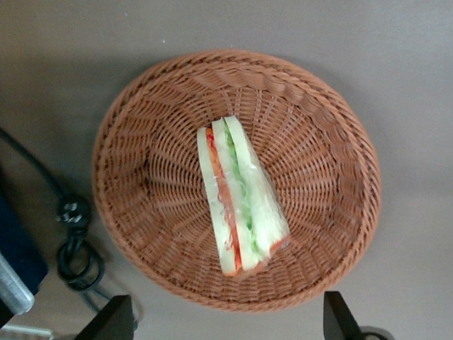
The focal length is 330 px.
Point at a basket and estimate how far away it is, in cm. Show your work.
Pixel: (336, 156)
Edge pixels: (92, 181), (380, 181)
Apparent size = 380 - 92 = 288 px
True size ≈ 28.6 cm
Depth = focal length * true size / apparent size = 330 * 28.6 / 288 = 32.8 cm
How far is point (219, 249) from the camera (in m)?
0.275
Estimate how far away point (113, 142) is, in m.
0.319
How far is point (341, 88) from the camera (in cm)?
33.2
